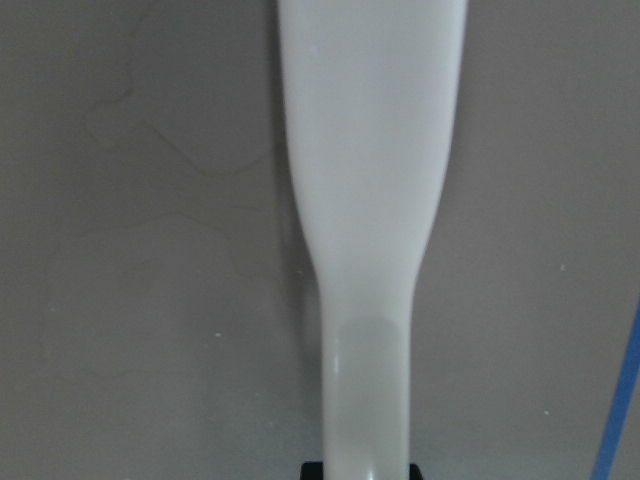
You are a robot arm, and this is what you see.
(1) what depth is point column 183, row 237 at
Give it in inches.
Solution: About 7.7 in.
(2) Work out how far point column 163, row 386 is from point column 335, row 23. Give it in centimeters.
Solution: About 17.3 cm.
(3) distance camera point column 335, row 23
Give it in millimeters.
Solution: About 143 mm.
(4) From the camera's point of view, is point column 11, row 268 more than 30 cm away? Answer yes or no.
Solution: No.
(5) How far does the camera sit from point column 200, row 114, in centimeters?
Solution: About 17.8 cm.
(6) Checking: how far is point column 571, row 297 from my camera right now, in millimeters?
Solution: About 213 mm.
